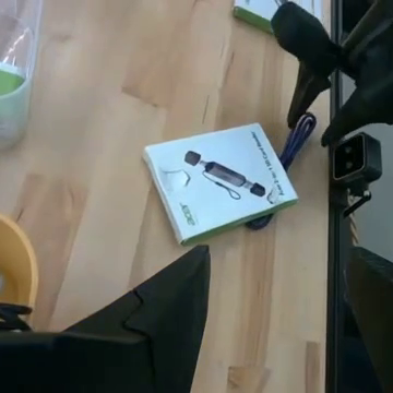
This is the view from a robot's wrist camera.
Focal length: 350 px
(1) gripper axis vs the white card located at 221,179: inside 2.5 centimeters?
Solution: no
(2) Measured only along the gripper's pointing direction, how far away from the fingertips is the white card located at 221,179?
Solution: 19.8 centimeters in the pointing direction.
